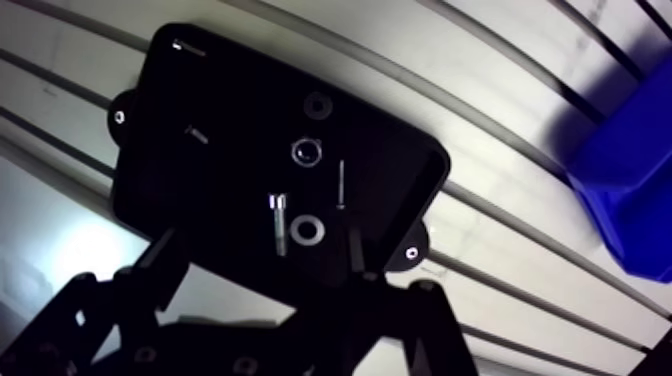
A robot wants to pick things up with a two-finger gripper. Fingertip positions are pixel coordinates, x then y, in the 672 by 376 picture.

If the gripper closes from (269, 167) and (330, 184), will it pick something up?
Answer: No

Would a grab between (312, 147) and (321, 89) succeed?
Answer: No

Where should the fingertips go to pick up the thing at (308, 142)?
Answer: [[277, 139], [339, 158]]

